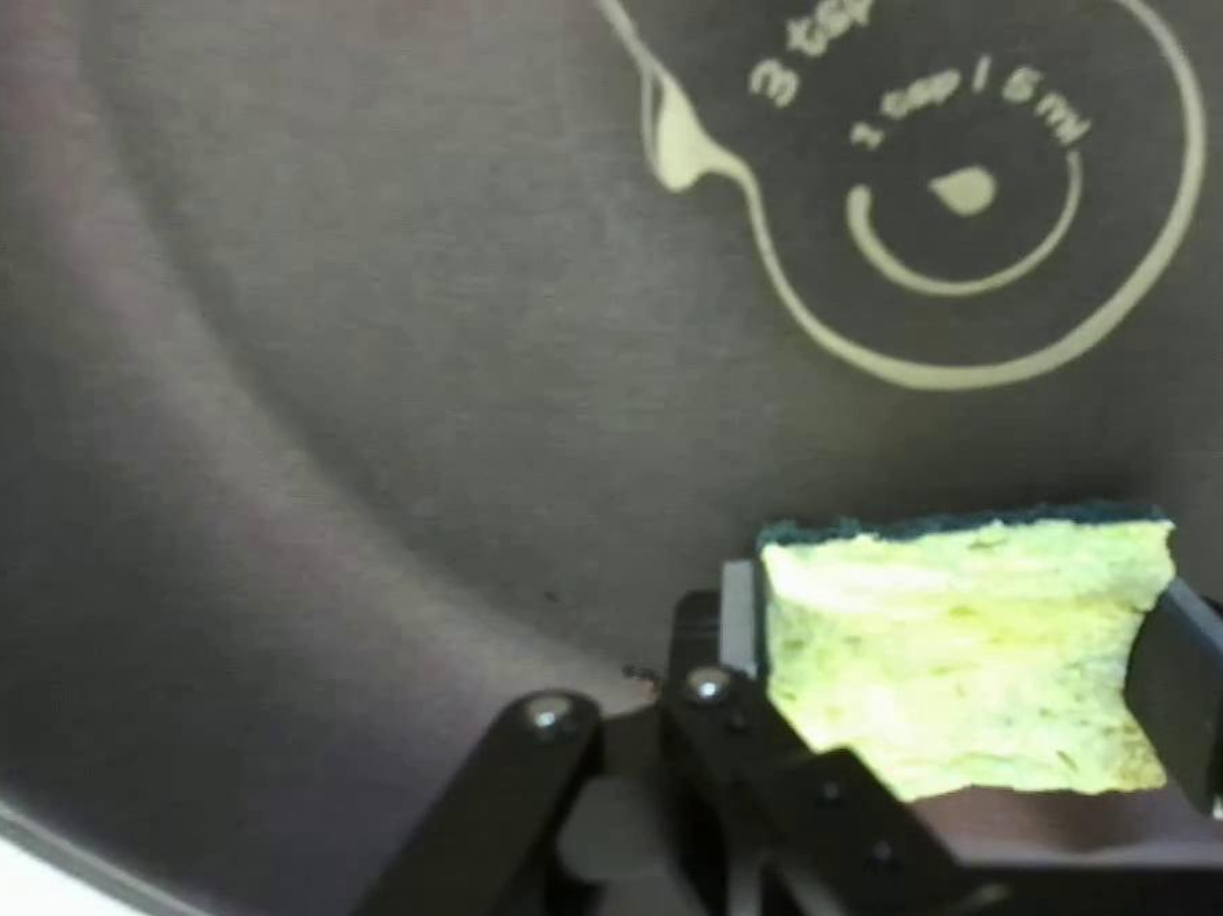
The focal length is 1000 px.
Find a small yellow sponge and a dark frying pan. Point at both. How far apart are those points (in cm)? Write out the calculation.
Small yellow sponge: at (949, 634), depth: about 15.6 cm
Dark frying pan: at (359, 392), depth: about 15.8 cm
Difference across the image: about 10.0 cm
Depth difference = 15.8 - 15.6 = 0.2 cm
Straight-line distance = sqrt(difference across the image^2 + depth difference^2) = sqrt(10.0^2 + 0.2^2) = 10.0 cm
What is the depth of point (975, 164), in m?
0.130
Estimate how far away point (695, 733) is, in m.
0.113
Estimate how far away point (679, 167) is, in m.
0.133
